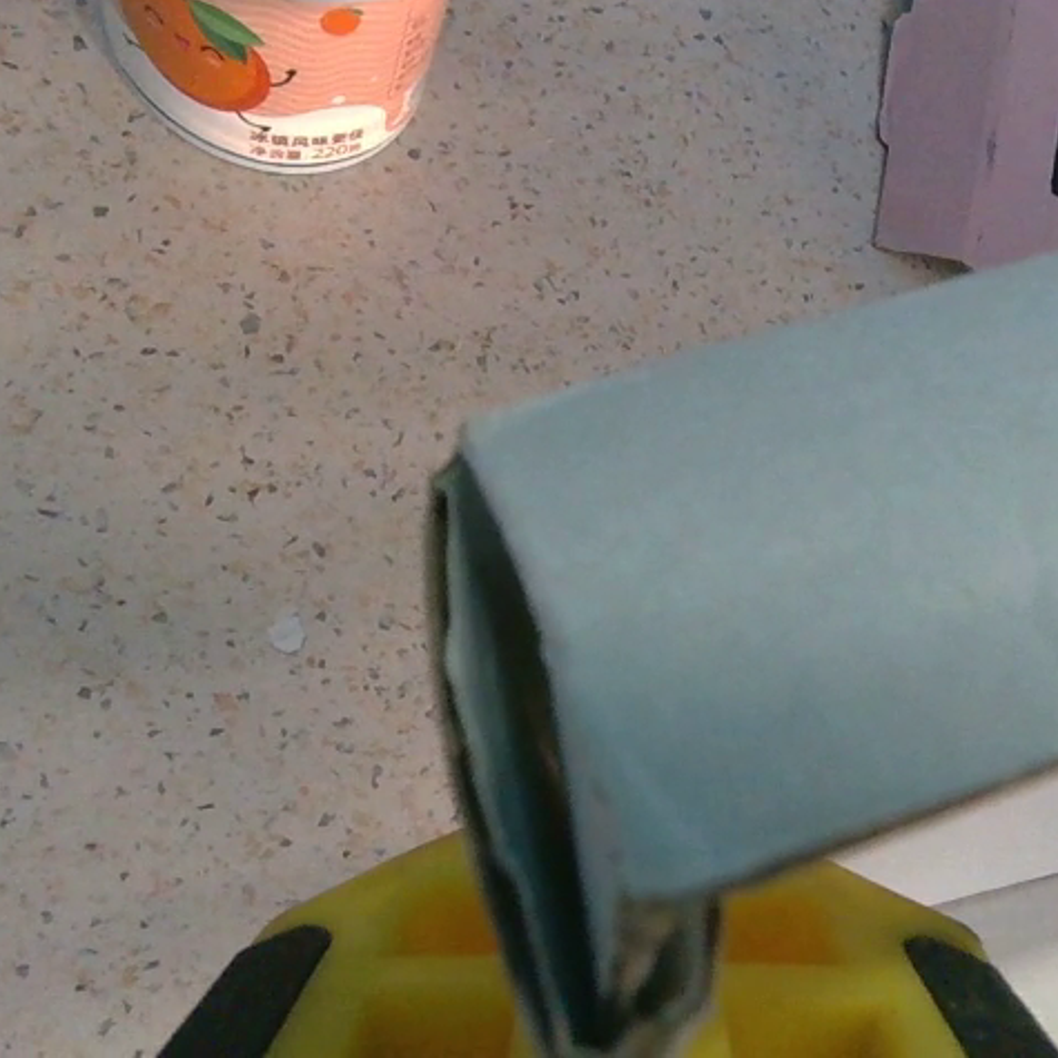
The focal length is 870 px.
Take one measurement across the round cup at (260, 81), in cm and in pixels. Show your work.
Actual size ≈ 6.3 cm
Endpoints: (132, 81), (422, 81)
Size in pixels = 422 − 132 = 290 px
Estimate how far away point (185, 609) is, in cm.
18.3
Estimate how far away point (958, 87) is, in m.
0.280
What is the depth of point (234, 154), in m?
0.200
